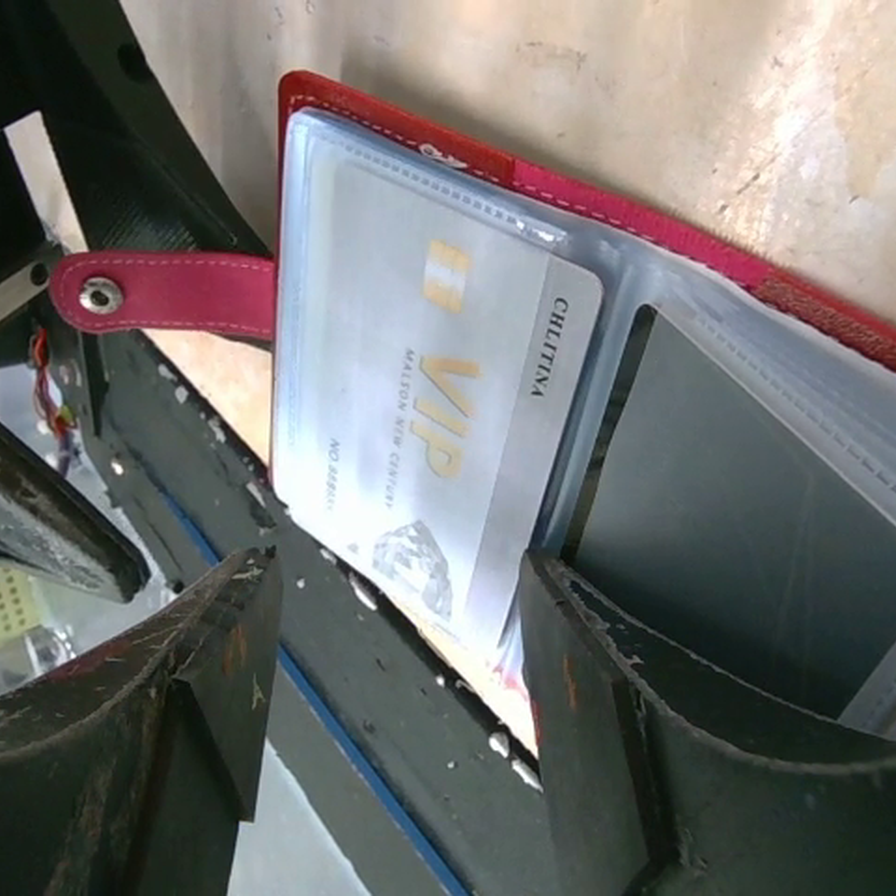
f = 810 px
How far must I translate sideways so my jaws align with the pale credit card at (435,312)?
0.007 m right
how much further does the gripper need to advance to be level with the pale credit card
about 0.026 m
